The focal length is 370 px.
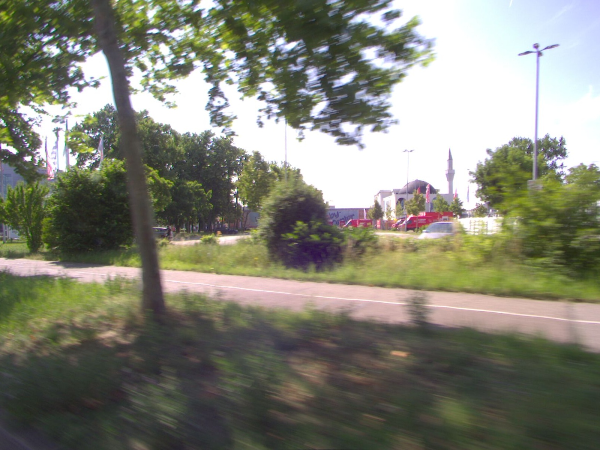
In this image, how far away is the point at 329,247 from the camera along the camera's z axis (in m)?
12.2

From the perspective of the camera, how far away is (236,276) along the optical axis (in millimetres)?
12078

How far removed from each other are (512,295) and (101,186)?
1982cm

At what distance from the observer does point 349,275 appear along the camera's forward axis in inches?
406

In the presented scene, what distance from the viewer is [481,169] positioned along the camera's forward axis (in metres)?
28.1

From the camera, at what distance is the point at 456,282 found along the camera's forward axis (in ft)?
28.1

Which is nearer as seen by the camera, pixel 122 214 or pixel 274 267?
pixel 274 267

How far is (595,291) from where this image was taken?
7.10m

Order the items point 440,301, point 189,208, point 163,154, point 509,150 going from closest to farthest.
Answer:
point 440,301 → point 509,150 → point 189,208 → point 163,154

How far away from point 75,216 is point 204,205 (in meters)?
47.9

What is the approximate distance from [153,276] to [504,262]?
8.14 metres

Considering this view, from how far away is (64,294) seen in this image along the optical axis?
24.6 ft

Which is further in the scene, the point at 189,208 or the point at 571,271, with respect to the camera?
the point at 189,208

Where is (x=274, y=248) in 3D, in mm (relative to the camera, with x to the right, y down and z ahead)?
(-934, 845, 13887)

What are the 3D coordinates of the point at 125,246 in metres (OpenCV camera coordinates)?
(-10.03, 1.22, 21.93)

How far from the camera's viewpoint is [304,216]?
13.6m

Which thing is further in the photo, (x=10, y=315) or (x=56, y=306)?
(x=56, y=306)

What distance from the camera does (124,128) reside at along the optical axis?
16.1 ft

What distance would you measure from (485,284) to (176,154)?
62278 millimetres

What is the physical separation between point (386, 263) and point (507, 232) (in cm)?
344

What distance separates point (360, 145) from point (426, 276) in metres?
5.40

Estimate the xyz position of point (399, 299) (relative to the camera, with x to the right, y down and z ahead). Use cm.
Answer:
(214, 154, 775)

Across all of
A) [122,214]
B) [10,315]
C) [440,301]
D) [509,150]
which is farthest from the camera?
[509,150]
